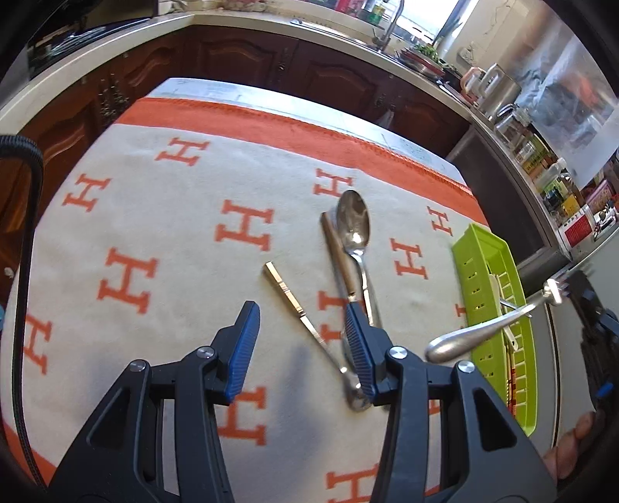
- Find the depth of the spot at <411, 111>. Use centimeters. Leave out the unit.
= 73.7
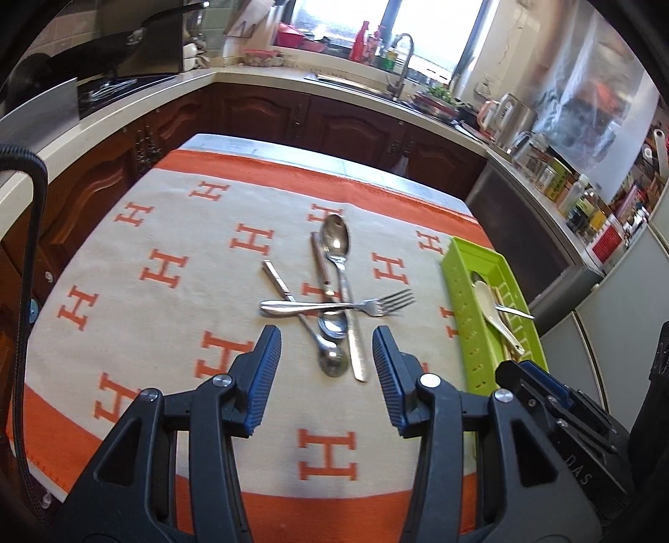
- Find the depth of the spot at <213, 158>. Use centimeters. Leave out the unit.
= 39.7
